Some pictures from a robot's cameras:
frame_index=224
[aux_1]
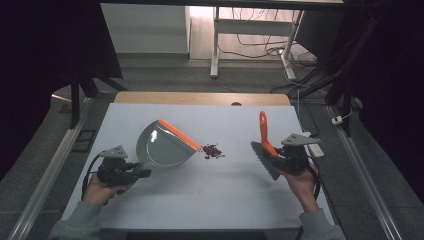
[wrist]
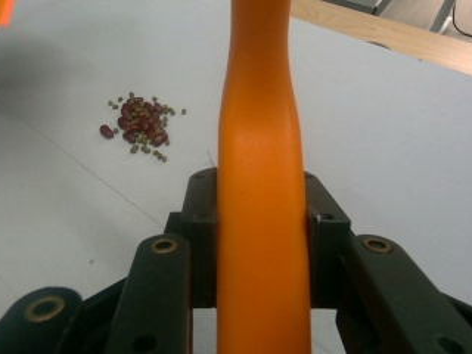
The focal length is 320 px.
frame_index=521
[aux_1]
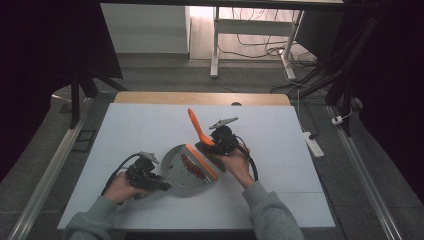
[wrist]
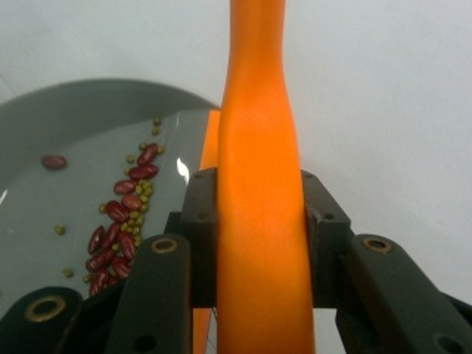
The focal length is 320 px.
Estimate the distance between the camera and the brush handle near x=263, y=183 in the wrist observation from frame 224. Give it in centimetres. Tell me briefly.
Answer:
8.4 centimeters from the camera.
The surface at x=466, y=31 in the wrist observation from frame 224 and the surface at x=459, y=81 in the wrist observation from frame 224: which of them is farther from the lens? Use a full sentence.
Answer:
The more distant is the surface at x=466, y=31 in the wrist observation from frame 224.
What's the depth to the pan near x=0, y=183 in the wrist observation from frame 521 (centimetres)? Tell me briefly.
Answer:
Around 18.8 centimeters.
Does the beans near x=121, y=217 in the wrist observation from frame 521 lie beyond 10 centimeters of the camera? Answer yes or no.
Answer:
Yes
